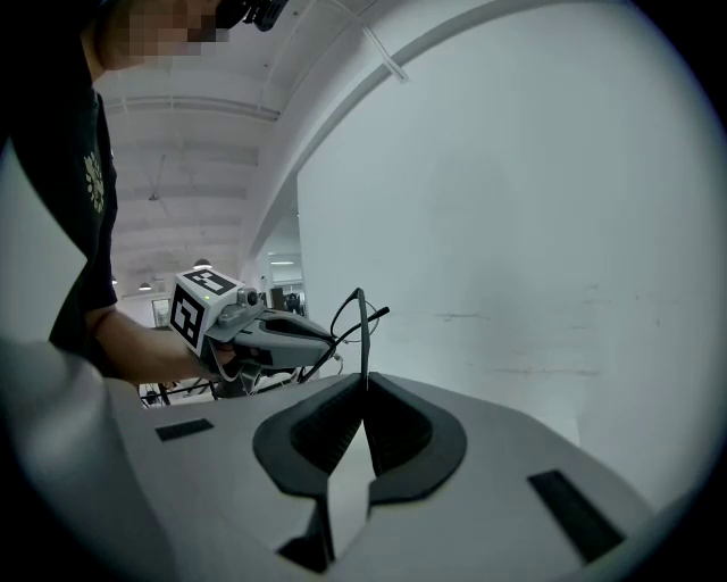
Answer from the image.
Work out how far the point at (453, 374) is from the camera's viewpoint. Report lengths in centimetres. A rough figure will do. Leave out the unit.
47
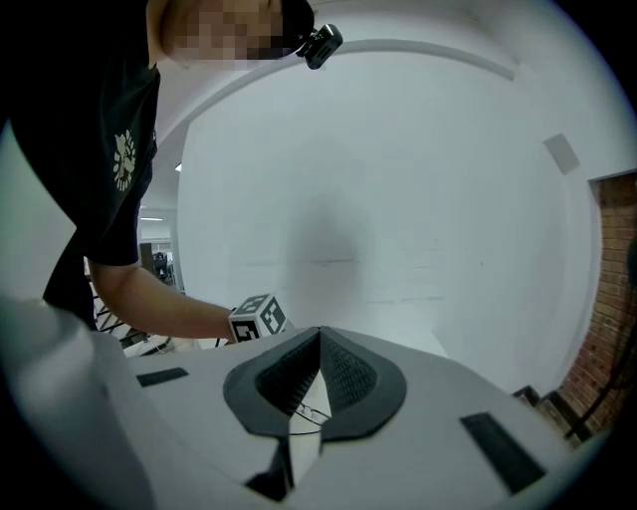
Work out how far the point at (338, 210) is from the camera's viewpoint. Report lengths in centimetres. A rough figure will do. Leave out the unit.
50
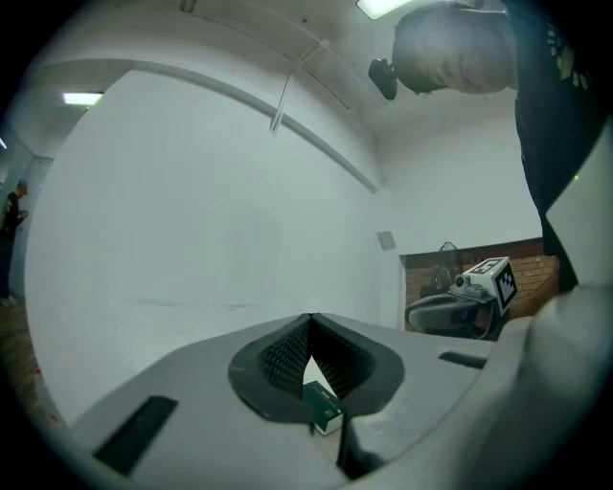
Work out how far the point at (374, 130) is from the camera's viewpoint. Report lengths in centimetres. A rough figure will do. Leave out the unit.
163
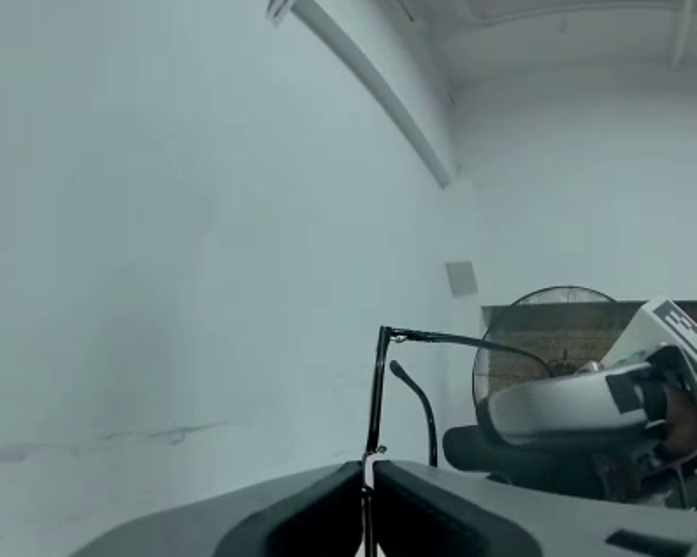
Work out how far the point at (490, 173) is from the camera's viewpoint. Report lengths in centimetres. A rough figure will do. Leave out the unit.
157
